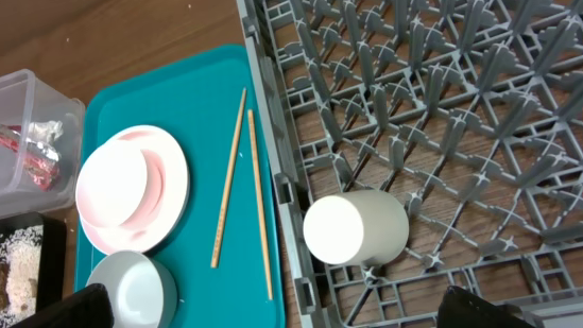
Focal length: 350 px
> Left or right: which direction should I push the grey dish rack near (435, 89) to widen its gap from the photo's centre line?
right
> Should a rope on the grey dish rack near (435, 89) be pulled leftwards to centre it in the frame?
yes
